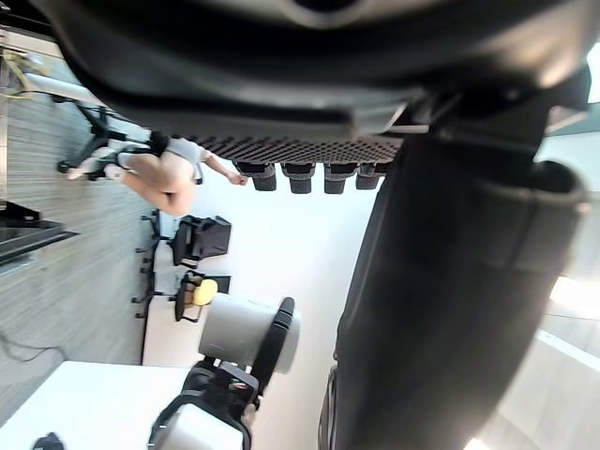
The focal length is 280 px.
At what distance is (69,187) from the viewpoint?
156.2 centimetres

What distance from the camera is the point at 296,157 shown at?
0.273 ft

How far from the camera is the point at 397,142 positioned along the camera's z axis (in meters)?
0.062

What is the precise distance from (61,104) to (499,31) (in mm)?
1974

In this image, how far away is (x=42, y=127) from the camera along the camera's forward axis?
127.4 cm

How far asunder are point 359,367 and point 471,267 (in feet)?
0.113

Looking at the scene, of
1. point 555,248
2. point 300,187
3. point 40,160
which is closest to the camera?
point 555,248

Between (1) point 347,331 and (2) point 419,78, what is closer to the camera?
(2) point 419,78

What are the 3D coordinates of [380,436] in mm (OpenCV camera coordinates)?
(15, 44, 63)

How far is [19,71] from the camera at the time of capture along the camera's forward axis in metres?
1.048

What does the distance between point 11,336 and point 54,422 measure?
459 mm

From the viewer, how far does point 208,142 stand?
2.74 inches

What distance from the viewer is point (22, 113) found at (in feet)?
3.727

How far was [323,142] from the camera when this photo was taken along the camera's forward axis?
0.216ft

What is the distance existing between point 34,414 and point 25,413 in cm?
4.1

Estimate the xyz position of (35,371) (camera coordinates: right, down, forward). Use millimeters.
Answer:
(-1490, 703, 1448)

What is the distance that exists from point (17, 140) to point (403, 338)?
67.47 inches

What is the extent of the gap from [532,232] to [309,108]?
0.136ft

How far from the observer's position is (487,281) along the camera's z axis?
48 mm

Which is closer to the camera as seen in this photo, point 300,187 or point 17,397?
point 300,187

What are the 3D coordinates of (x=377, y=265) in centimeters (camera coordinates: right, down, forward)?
(1.4, 0.6, 6.1)

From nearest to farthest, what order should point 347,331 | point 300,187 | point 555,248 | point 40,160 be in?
point 555,248 < point 347,331 < point 300,187 < point 40,160

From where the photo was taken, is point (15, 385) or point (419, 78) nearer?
point (419, 78)
